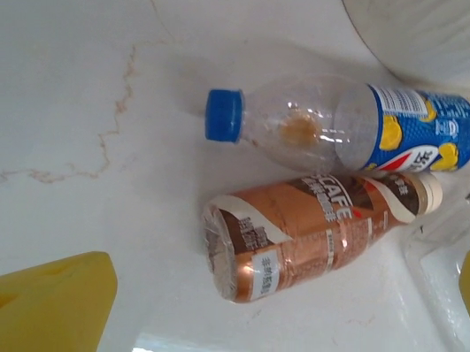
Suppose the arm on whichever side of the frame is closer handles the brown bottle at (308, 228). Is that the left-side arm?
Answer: no
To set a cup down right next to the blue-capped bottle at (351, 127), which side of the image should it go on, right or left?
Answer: right
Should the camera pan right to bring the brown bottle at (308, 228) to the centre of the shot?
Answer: yes
